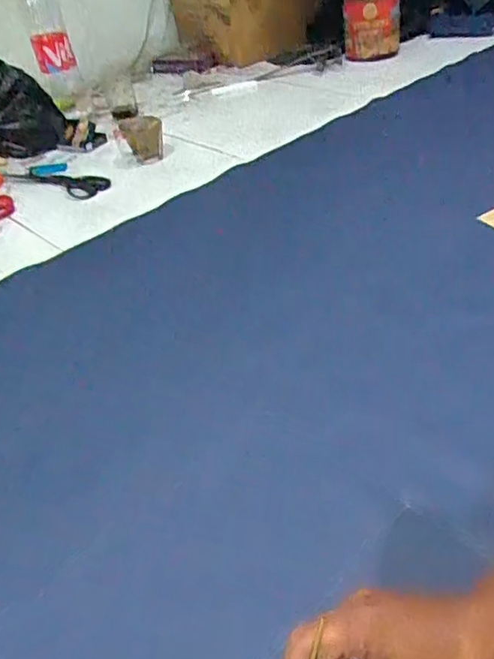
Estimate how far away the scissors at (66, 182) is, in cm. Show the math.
Opposite edges: (5, 176), (111, 181)
Actual size across the line of sight ≈ 19.3 cm
Size in pixels = √((111 - 5)² + (181 - 176)²) = 106 px
Focal length ≈ 550 px
Distance from the camera = focal length × actual size / size in pixels = 550 × 19.3 / 106 = 100.1 cm
